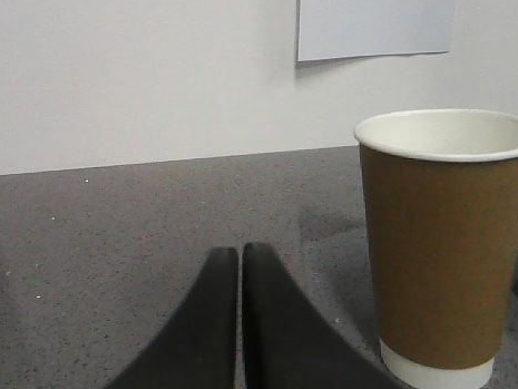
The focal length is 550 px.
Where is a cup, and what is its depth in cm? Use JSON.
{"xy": [447, 172], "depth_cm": 24.0}
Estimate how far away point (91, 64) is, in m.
0.636
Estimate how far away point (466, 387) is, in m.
0.274
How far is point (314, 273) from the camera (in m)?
0.393
